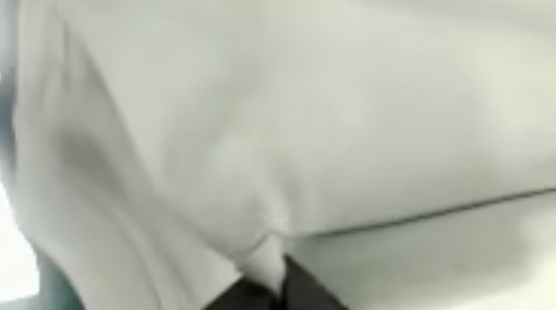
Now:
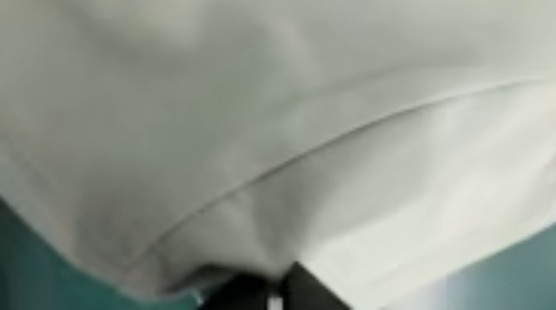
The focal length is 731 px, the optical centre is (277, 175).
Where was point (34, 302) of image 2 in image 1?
out of view
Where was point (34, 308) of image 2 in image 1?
out of view
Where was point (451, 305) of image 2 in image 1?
out of view
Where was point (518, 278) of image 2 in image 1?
out of view
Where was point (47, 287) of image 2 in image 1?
out of view
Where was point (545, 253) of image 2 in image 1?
out of view
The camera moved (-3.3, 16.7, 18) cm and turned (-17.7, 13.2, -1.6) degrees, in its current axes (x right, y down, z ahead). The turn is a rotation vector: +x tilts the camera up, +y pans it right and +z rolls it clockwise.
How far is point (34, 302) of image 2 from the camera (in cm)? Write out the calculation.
Same point in image 1: out of view, so can't triangulate
Depth by eye ≈ 25.8 cm
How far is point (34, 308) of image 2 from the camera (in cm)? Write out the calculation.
Same point in image 1: out of view, so can't triangulate
Depth by eye ≈ 25.9 cm
